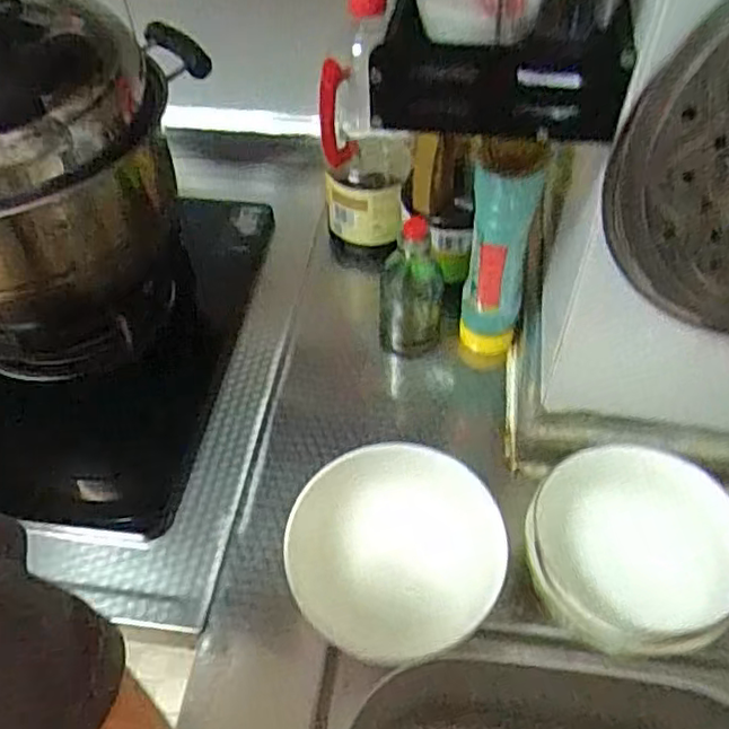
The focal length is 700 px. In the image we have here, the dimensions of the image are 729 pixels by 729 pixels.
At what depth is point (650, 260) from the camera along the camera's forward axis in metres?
0.416

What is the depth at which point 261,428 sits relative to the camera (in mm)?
653

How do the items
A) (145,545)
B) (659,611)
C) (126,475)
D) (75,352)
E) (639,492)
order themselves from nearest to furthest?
1. (659,611)
2. (639,492)
3. (145,545)
4. (75,352)
5. (126,475)

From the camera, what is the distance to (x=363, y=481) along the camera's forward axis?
0.539 meters

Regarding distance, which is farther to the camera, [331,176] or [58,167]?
[331,176]

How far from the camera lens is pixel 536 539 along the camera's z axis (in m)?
0.504

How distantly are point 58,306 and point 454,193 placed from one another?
360mm

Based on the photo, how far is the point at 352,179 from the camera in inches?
28.73

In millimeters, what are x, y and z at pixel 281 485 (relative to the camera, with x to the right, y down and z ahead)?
(-73, 107, 619)

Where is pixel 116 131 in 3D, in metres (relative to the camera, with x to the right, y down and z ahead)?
(-0.191, -0.180, 0.546)

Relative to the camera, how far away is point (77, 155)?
1.728ft

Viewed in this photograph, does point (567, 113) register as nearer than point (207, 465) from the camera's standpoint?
Yes

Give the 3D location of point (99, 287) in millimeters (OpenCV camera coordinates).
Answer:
(-223, -65, 595)

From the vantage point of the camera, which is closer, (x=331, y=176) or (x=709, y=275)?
(x=709, y=275)

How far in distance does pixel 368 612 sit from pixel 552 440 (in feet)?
0.670

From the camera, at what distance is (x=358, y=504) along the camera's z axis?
538 millimetres

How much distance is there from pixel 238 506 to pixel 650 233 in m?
0.392

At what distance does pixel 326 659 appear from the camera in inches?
20.90

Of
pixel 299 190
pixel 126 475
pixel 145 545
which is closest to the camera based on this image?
pixel 145 545

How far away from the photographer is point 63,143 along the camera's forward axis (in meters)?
0.516

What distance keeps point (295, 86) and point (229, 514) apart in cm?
61.5

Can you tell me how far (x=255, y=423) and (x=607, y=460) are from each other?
1.031 ft

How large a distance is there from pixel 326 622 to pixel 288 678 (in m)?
0.053
